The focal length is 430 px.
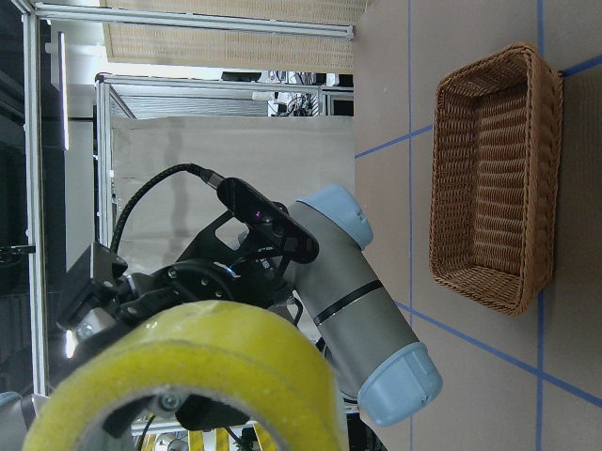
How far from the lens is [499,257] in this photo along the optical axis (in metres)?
0.667

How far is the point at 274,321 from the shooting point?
20.7 centimetres

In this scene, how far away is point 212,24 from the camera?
1251 millimetres

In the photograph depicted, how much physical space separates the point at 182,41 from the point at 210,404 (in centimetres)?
172.3

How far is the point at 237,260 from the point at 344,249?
11.4 centimetres

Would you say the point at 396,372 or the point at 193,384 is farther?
the point at 396,372

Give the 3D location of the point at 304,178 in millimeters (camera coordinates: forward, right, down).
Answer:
(1918, 13, -204)

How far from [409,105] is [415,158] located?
4.87 inches

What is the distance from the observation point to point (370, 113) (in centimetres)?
123.2

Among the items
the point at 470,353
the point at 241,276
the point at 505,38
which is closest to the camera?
the point at 241,276

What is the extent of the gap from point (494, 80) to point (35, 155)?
3.586 ft

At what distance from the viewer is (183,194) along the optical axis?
182.2 cm

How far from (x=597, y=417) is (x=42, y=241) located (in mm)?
1249

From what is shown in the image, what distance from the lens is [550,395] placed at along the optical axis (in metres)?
0.583

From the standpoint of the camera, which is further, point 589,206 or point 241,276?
point 589,206

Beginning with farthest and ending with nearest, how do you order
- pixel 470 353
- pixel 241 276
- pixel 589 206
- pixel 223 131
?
pixel 223 131
pixel 470 353
pixel 589 206
pixel 241 276

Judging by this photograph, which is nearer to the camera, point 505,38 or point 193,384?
point 193,384

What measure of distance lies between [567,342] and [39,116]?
4.187ft

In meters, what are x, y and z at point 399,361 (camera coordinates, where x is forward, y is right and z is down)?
(0.354, 0.080, 0.112)

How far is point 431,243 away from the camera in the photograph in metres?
0.748

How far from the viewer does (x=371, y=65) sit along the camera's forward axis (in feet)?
3.982

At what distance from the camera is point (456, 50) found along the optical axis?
785 millimetres

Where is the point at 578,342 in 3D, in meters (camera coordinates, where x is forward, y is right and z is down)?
(0.537, 0.344, 0.147)
